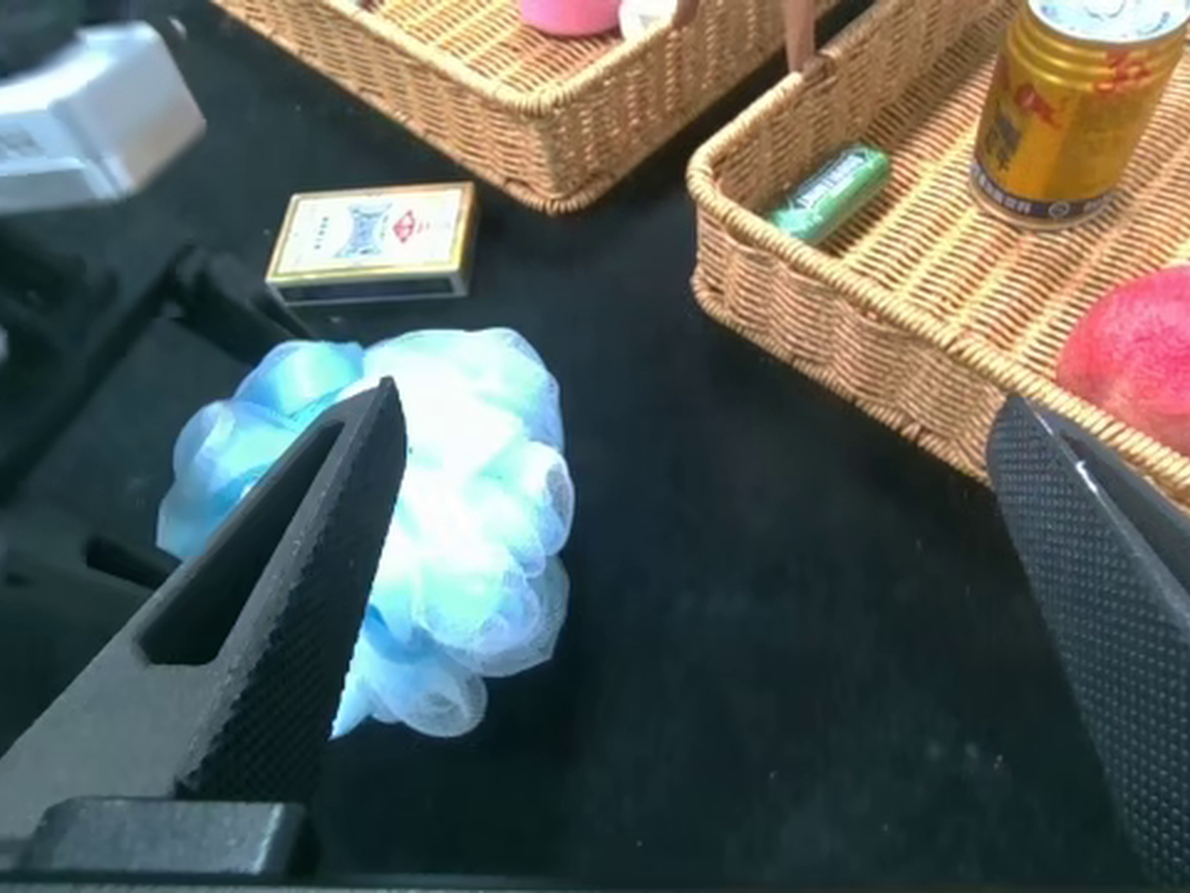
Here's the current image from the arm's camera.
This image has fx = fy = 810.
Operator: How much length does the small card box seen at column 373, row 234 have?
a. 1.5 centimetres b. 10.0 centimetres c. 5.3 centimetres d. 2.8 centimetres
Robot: b
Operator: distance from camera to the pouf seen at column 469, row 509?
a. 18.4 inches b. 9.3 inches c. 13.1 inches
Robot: b
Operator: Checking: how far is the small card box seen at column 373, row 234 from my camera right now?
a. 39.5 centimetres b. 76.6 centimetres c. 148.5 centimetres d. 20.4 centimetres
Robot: a
